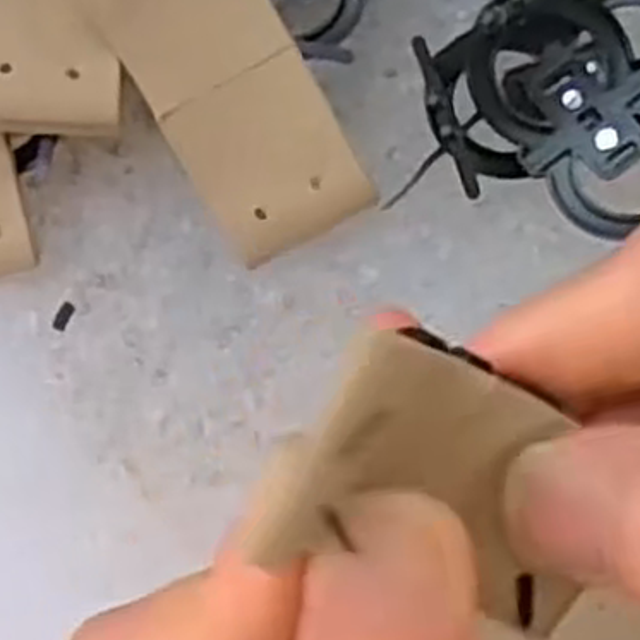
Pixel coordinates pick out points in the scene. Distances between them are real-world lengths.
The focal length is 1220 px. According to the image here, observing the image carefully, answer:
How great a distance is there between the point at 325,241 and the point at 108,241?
0.040 m

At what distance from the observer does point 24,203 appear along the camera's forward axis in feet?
0.712

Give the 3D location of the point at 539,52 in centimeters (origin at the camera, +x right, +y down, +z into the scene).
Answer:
(3.8, -4.7, 21.3)

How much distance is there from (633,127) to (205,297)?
0.260 ft

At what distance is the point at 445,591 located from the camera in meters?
0.139

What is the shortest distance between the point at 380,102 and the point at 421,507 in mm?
102

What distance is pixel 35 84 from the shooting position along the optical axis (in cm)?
20.2

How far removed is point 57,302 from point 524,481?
4.10 inches

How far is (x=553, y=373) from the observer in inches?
6.05

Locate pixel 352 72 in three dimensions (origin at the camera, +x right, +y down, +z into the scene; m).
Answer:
(0.006, -0.044, 0.217)

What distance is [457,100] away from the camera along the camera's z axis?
210mm

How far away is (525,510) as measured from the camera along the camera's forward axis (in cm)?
15.0

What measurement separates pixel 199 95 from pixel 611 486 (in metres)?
0.100

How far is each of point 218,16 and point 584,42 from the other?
0.063 meters

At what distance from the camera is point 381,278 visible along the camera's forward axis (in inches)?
8.49

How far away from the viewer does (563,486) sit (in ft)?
0.482

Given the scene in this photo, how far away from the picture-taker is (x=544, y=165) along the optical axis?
0.685ft

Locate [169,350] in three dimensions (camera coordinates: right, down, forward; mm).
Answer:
(-27, 6, 218)
